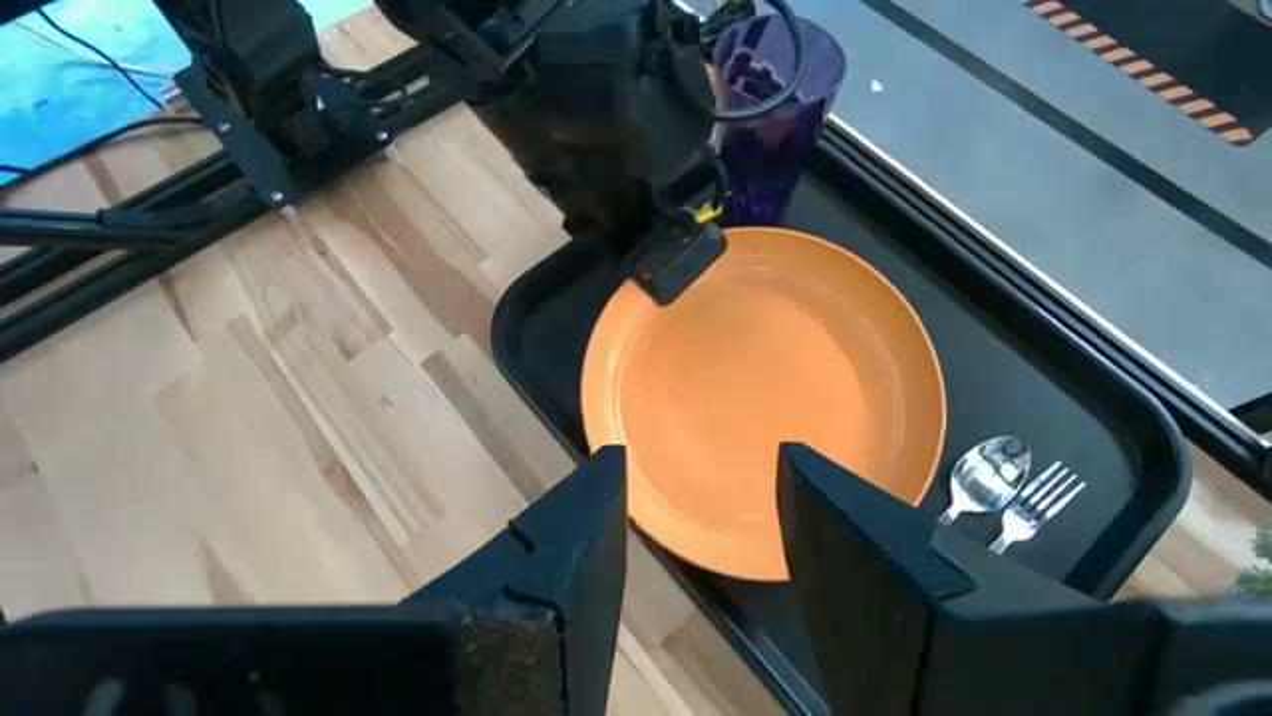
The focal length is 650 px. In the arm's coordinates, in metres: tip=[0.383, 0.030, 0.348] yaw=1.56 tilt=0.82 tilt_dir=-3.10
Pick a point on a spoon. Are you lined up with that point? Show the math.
Spoon: pixel (986, 474)
Going straight down, the gripper lands at: (688, 628)
Offset right in the picture ≈ 0.221 m
Offset up in the picture ≈ 0.104 m
Picture right, in the arm's axes = (cos(yaw), sin(yaw)) = (cos(1.56), sin(1.56)) = (0.011, 1.000)
Picture up, in the arm's axes = (-sin(yaw), cos(yaw)) = (-1.000, 0.011)
Move = offset right · picture right + offset up · picture up = 0.221 · (0.011, 1.000) + 0.104 · (-1.000, 0.011) = (-0.102, 0.222) m
Target = tip + move = (0.383, 0.030) + (-0.102, 0.222) = (0.281, 0.252) m
Length of the move = √((-0.102)² + 0.222²) = 0.244 m
Lined up (within 0.02 m)? 0.244 ≥ 0.02, so no
